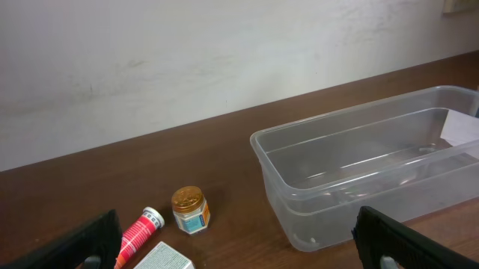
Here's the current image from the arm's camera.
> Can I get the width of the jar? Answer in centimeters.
4.1 cm
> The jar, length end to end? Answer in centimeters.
5.9 cm
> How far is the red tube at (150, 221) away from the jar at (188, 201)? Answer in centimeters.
6.1 cm
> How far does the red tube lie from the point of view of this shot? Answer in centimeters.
30.8 cm
